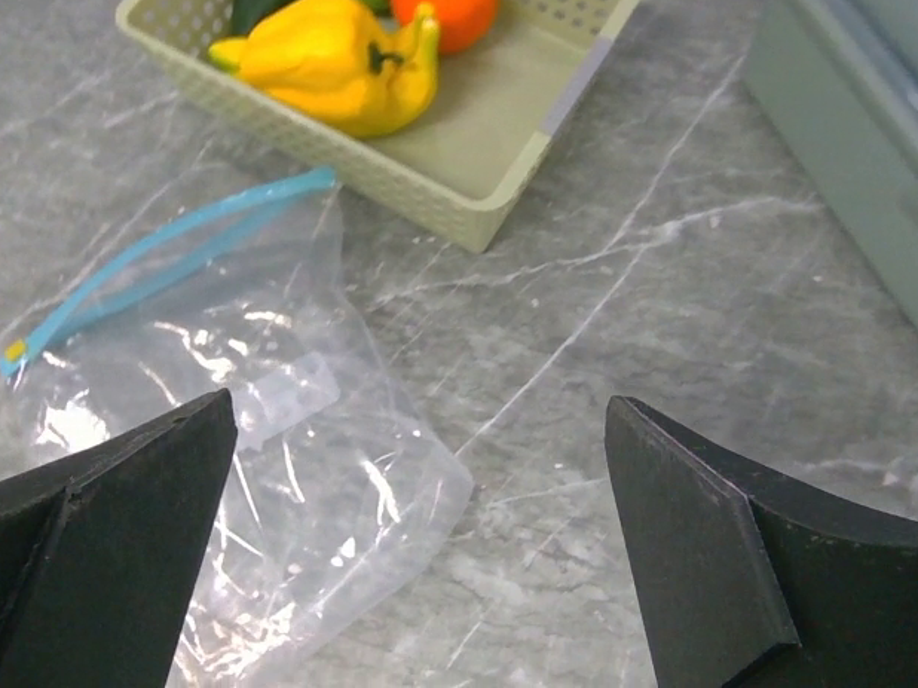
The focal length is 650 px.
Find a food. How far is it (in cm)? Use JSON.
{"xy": [351, 72], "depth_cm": 38.7}
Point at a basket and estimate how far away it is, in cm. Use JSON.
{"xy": [495, 144], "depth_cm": 47.0}
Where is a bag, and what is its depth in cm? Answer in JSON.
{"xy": [211, 309], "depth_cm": 44.2}
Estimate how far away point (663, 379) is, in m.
0.415
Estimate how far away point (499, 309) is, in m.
0.434
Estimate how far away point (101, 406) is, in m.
0.423
